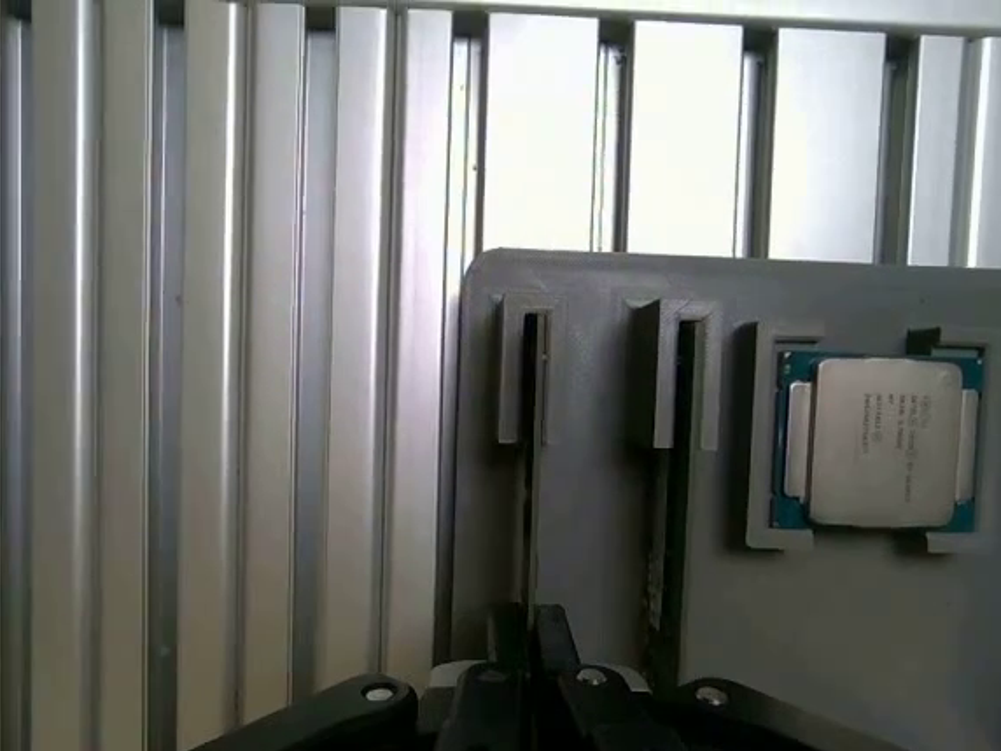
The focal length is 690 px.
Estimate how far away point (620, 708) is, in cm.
9.7
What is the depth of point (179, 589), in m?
0.188
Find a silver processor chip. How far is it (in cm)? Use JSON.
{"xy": [884, 412], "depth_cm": 16.9}
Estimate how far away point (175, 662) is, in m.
0.190
